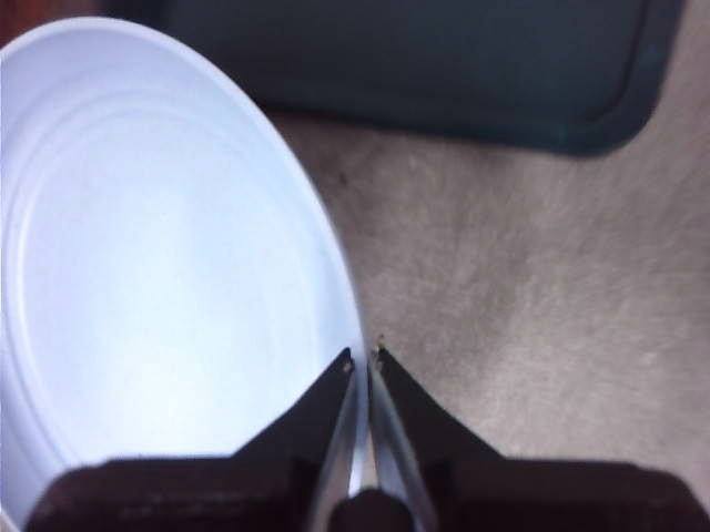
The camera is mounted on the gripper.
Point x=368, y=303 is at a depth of 23 cm.
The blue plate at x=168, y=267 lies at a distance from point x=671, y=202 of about 19 cm.
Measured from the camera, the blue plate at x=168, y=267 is 18 cm away.
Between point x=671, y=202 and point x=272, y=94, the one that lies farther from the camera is point x=272, y=94.
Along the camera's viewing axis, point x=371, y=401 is 12 cm out.
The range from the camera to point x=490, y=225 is 21 cm.
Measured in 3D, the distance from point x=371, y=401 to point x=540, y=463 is 6 cm.
